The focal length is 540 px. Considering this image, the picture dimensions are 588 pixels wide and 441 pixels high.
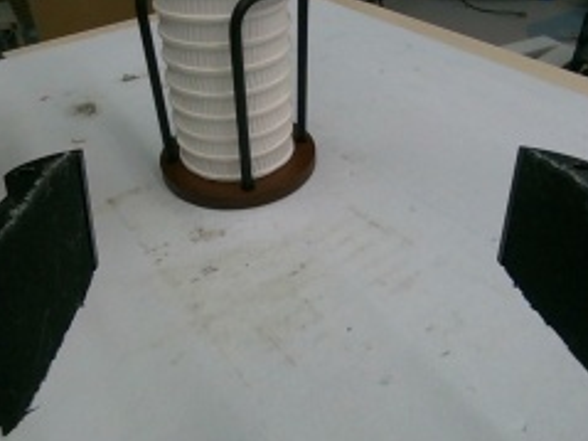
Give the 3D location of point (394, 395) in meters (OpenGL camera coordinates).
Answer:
(0.042, -0.074, -0.231)

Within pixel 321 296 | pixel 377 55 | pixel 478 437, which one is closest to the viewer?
pixel 478 437

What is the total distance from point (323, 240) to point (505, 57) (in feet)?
1.013

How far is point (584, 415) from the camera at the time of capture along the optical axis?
0.224 meters

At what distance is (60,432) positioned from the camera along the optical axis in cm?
21.8

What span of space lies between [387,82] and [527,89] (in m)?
0.113

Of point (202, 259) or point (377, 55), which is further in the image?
point (377, 55)

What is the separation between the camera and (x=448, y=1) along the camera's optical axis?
104.59 inches

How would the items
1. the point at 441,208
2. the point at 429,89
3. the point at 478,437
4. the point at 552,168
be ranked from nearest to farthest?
1. the point at 552,168
2. the point at 478,437
3. the point at 441,208
4. the point at 429,89

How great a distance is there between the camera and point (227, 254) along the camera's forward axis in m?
0.302

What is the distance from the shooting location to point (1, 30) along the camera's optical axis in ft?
6.105

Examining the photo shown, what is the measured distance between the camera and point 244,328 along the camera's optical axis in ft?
0.852

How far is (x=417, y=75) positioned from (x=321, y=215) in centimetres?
21.8

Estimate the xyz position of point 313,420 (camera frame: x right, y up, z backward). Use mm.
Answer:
(8, -82, -223)

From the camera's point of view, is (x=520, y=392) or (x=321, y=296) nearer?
(x=520, y=392)

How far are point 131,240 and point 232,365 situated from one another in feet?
0.368

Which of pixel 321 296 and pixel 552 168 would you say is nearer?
pixel 552 168

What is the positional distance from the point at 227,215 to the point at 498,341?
165 millimetres

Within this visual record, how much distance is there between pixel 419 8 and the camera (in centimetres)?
256.9

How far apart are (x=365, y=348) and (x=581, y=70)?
61.31 inches

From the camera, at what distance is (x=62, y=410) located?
0.226 m

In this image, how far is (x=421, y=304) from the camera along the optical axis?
271mm

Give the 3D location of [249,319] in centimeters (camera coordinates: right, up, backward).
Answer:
(-2.2, -4.9, -26.5)
